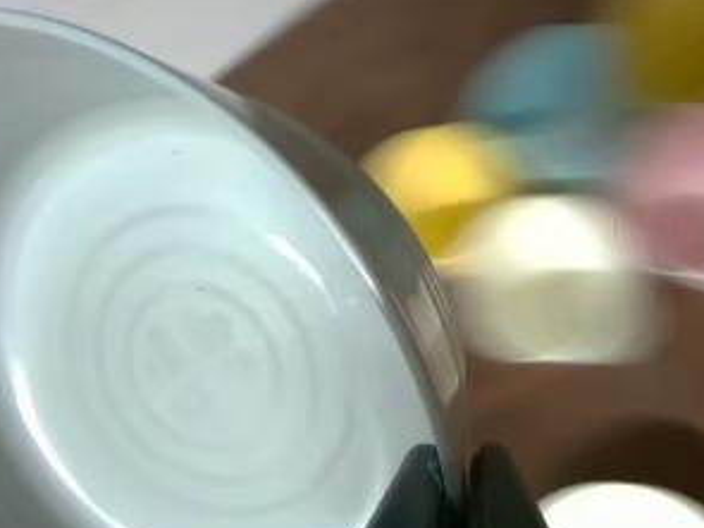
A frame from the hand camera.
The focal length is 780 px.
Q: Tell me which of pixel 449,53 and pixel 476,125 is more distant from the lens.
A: Pixel 449,53.
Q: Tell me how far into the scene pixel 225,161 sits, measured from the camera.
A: 13.1 cm.
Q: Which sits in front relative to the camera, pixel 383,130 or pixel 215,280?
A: Pixel 215,280.
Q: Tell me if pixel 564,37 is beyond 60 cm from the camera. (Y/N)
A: N.
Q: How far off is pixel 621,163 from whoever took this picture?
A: 32.9 cm.
